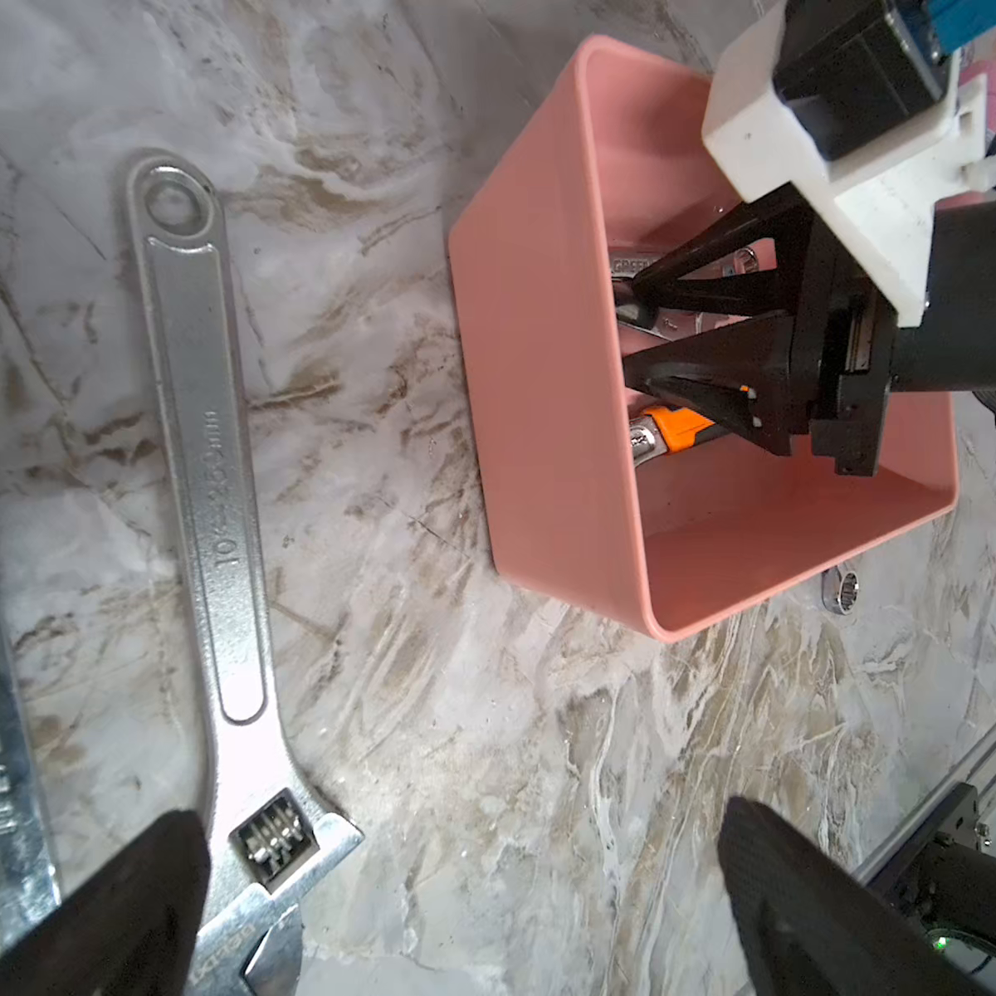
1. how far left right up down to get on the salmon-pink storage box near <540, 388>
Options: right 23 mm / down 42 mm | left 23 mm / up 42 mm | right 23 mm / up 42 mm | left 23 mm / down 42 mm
right 23 mm / up 42 mm
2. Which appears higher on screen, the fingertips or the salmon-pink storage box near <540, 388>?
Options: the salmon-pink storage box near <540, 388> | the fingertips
the salmon-pink storage box near <540, 388>
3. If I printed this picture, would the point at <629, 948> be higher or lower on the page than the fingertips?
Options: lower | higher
lower
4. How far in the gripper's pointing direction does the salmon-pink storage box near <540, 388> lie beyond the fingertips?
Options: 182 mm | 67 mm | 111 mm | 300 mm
111 mm
